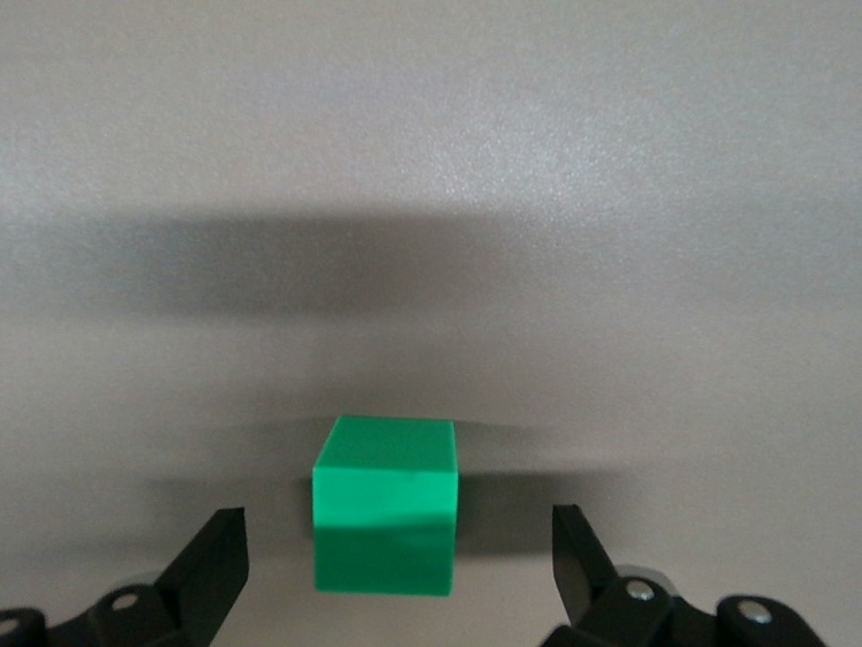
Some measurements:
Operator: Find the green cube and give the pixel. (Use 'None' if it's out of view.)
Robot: (387, 506)
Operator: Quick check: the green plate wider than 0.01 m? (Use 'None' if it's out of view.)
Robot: None
